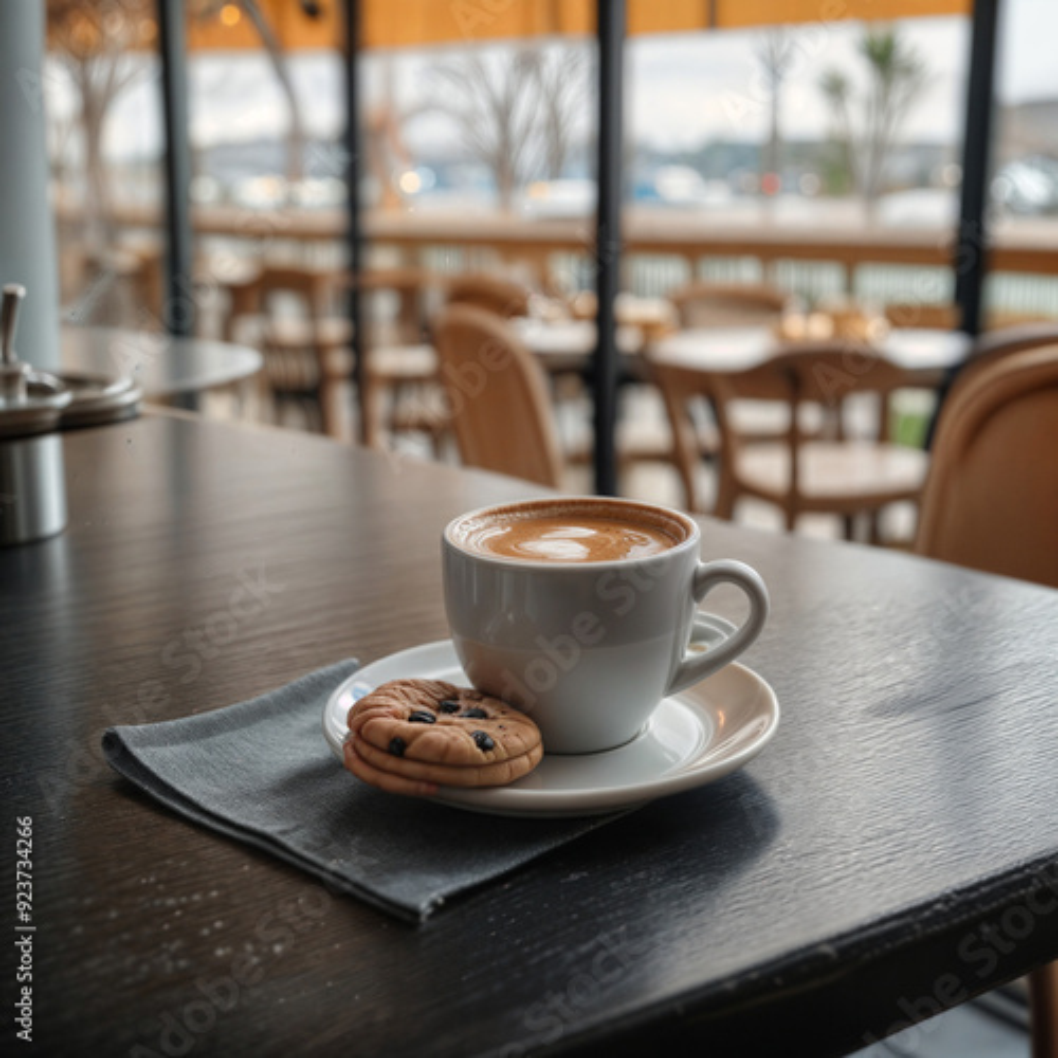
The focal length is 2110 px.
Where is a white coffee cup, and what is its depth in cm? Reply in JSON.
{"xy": [587, 612], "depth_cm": 69.6}
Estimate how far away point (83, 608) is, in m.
0.893
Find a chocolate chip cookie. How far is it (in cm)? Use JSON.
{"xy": [439, 737], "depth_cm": 65.8}
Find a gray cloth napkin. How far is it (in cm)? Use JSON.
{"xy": [324, 800], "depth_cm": 68.7}
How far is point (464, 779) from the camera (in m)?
0.659
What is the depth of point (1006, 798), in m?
0.686
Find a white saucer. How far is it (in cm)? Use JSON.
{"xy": [608, 775], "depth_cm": 69.6}
